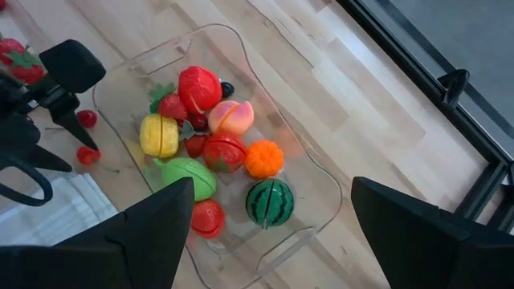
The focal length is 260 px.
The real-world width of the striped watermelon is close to 6 cm.
